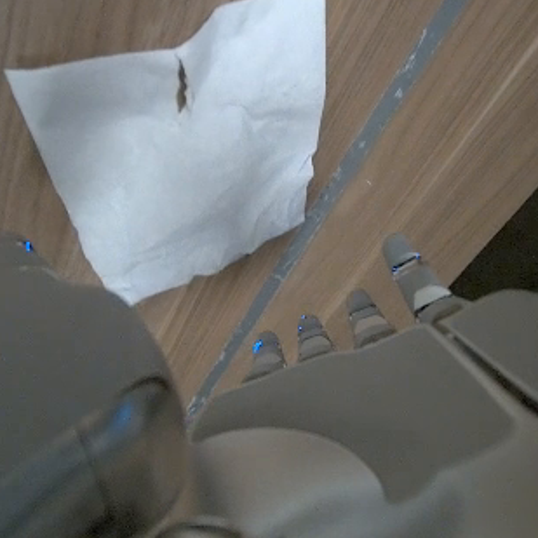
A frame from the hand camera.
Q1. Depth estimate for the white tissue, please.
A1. 222mm

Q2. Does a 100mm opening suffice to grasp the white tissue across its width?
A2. No

